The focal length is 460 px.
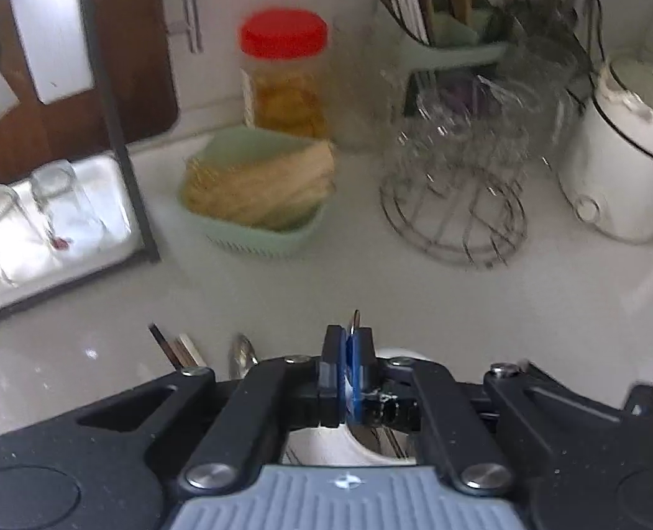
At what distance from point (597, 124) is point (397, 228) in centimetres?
25.9

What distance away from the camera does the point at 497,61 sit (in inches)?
20.19

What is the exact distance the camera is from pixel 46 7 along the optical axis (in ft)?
0.73

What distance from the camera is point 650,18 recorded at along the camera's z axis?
77.8 centimetres

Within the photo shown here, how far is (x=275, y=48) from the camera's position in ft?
1.34

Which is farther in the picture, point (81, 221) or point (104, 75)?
point (81, 221)

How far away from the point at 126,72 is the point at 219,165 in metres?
0.13

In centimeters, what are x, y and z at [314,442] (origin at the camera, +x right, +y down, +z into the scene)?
(-1.0, 13.3, 33.2)

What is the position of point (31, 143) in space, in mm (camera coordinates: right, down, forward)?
(-277, -107, 362)

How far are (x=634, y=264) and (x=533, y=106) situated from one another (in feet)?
0.76

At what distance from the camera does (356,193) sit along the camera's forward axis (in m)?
0.51

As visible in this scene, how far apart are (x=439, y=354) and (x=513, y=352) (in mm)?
72

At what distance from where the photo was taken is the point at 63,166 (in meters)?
0.38

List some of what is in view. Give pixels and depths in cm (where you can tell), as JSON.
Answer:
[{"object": "wire rack", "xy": [453, 188]}, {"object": "red lid", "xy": [284, 33], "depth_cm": 40.5}, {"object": "white cooker", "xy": [638, 151], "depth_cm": 40.2}]

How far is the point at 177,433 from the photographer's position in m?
0.08

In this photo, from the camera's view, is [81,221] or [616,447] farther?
[81,221]

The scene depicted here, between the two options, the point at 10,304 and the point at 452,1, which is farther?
the point at 452,1

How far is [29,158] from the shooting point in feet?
1.21
